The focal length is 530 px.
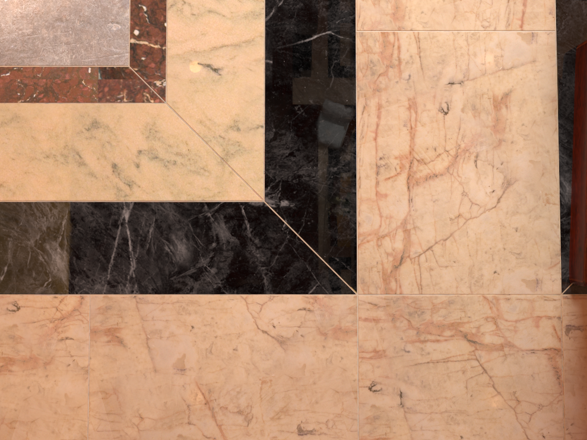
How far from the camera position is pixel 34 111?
1.30 metres

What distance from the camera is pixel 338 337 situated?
1300 millimetres

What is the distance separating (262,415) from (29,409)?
1.86 ft

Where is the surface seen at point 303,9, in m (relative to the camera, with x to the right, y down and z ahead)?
(0.03, -0.53, 1.30)

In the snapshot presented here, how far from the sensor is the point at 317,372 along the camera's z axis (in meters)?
1.30

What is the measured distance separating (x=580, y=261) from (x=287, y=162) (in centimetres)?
74

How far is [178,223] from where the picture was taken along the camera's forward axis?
130cm

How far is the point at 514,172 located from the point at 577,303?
0.36 metres

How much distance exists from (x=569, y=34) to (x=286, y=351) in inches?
41.7

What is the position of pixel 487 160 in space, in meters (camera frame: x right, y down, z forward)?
(0.48, -0.15, 1.30)

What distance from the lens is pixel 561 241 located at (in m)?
1.30

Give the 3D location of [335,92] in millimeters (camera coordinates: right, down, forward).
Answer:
(105, -319, 1299)

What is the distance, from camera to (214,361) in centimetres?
130

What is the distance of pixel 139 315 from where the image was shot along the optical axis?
4.26 feet

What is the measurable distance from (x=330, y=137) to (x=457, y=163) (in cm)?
32

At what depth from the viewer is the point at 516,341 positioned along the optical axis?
4.27 feet

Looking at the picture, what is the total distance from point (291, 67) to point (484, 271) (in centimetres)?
69

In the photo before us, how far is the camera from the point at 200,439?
130 cm
